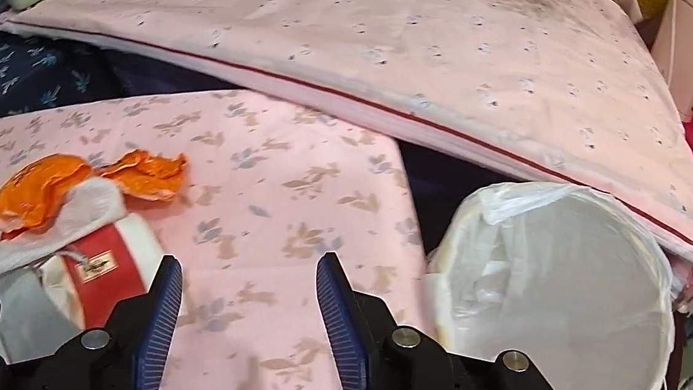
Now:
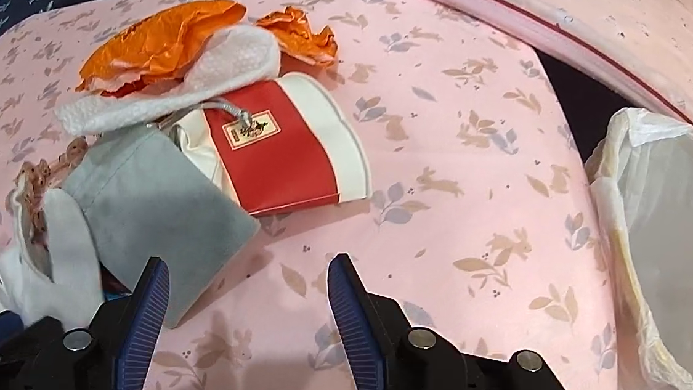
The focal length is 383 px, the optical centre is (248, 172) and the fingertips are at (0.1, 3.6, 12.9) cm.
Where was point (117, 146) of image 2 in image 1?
[7, 281]
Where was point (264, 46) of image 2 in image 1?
[107, 196]
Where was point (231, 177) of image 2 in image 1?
[82, 304]
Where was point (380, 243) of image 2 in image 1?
[200, 347]
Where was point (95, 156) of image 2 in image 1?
out of view
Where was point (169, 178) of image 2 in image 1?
[36, 308]
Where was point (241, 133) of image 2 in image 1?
[89, 270]
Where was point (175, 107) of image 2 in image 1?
[39, 255]
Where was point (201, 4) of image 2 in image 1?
[57, 165]
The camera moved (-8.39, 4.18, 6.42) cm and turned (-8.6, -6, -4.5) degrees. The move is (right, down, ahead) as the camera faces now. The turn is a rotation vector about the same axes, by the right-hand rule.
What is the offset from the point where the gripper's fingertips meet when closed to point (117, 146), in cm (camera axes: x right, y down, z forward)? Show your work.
In image 1: (7, 281)
Lens distortion: too large to triangulate
Estimated depth ≈ 18.1 cm
Right of the camera ≈ -6.5 cm
Down from the camera ≈ -1.3 cm
From the fingertips = (right, down, depth) − fingertips = (-6.5, -1.3, 18.1) − (0.1, 3.6, 12.9) = (-6.6, -4.9, 5.2) cm
Would the fingertips close on that exact spot? no
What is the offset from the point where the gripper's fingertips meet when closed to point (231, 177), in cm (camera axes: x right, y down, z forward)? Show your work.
In image 1: (82, 304)
Lens distortion: too large to triangulate
Estimated depth ≈ 18.1 cm
Right of the camera = (x − centre x) × depth / focal length = (231 − 248) × 18.1 / 383 = -0.8 cm
Down from the camera = (y − centre y) × depth / focal length = (177 − 172) × 18.1 / 383 = 0.2 cm
From the fingertips = (right, down, depth) − fingertips = (-0.8, 0.2, 18.1) − (0.1, 3.6, 12.9) = (-0.9, -3.4, 5.2) cm
Would the fingertips close on that exact spot? no
